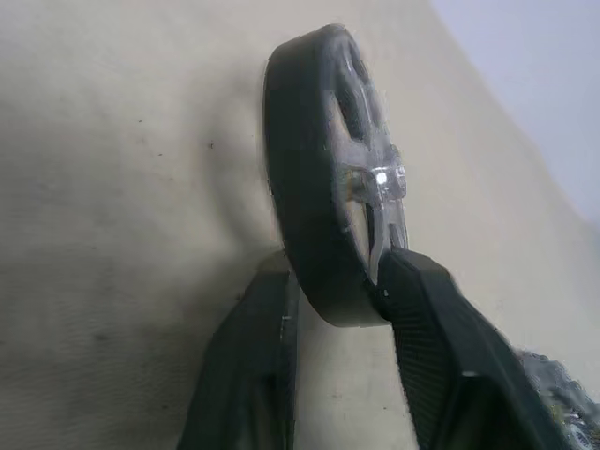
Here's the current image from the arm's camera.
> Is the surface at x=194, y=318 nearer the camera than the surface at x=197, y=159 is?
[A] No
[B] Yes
[B]
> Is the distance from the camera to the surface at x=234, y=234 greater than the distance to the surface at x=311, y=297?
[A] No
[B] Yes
[B]
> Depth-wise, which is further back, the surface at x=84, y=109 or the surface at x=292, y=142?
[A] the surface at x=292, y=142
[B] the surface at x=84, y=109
[B]
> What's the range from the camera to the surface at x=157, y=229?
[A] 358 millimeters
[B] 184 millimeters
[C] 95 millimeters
[C]
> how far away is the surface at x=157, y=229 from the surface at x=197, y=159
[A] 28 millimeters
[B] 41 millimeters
[A]
